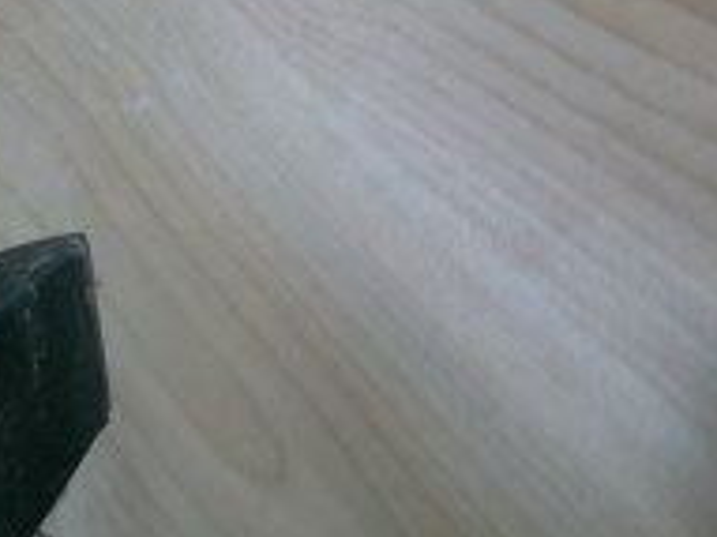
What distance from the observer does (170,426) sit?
129 mm

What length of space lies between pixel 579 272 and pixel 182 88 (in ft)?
0.25

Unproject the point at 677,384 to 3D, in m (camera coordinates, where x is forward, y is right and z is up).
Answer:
(0.120, 0.048, -0.018)

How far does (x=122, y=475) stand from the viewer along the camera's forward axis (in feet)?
0.42

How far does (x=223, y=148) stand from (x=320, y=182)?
0.02m

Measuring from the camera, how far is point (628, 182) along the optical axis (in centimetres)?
13.1

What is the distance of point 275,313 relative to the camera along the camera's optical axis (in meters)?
0.13

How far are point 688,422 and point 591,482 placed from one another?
17 mm

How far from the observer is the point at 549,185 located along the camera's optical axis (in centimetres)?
13.2

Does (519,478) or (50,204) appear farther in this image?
(50,204)

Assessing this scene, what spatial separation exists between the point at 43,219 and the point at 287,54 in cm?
5.0

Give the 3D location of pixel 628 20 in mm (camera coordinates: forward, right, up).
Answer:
(139, 48, 44)

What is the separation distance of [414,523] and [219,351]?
4.0 centimetres

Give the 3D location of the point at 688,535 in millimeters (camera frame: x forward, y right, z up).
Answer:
(114, 47, -38)

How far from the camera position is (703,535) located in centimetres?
11.4

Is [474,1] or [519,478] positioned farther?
[474,1]

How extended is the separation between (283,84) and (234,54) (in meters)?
0.01

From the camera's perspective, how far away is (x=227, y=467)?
12.6cm

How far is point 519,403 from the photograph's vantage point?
4.83 inches

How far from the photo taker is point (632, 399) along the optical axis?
0.396 ft
